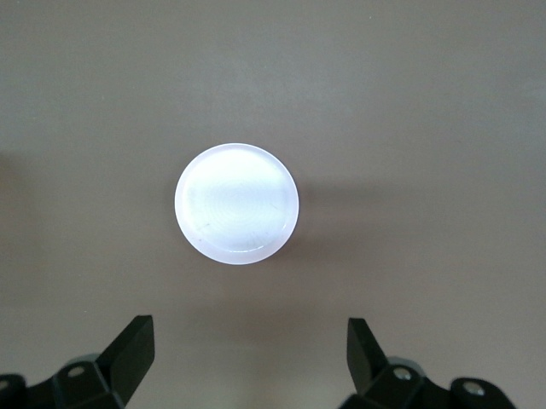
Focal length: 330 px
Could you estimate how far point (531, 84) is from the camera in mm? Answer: 471
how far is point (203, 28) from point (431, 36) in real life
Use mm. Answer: 318
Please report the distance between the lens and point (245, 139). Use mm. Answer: 487
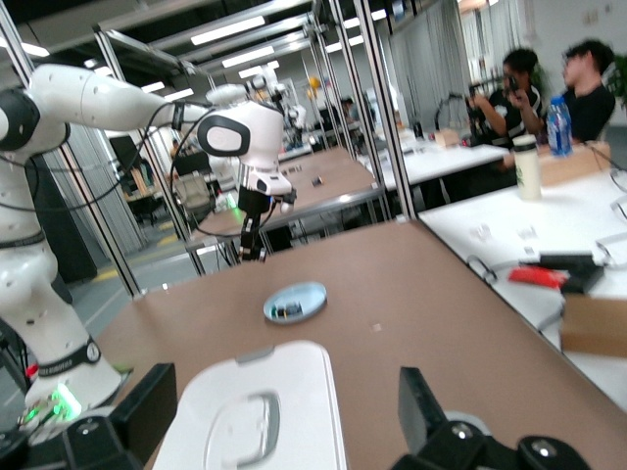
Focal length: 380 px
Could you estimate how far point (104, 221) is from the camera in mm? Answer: 1446
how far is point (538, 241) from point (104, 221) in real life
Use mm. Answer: 1478
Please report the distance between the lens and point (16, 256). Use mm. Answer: 760
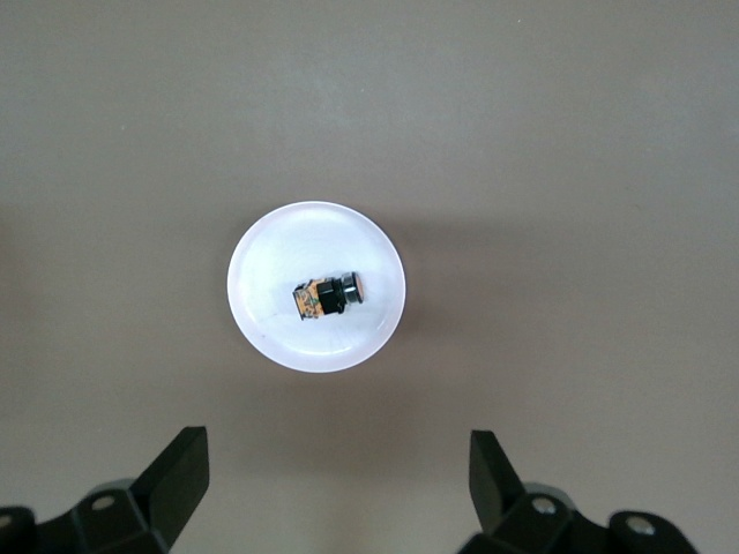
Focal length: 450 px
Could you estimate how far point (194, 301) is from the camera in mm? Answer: 482
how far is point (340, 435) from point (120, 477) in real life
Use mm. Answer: 272
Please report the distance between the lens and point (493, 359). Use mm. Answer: 500
